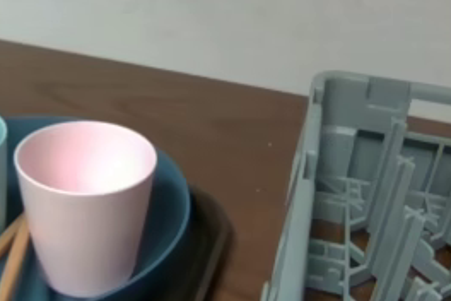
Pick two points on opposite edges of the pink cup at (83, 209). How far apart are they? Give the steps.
True size ≈ 6.2 cm
Edge pixels: (24, 209), (146, 209)
Size in pixels = 146 − 24 = 122 px
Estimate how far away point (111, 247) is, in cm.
28.9
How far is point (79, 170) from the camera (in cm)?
32.8
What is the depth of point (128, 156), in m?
0.32
